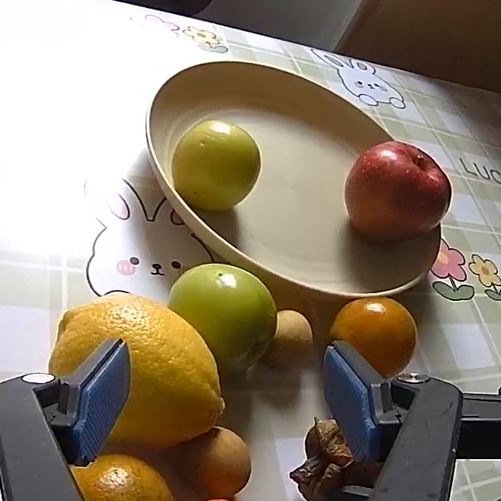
(1) Pushing the red apple near [397, 192] in a straight line until it touches the yellow-green fruit near [216, 165]: which way does the red apple near [397, 192] travel in the camera's view, left or right?
Solution: Left.
(2) In a left-right mirrored copy of this photo, which side shows the red apple near [397, 192], right or left?
Solution: Left.
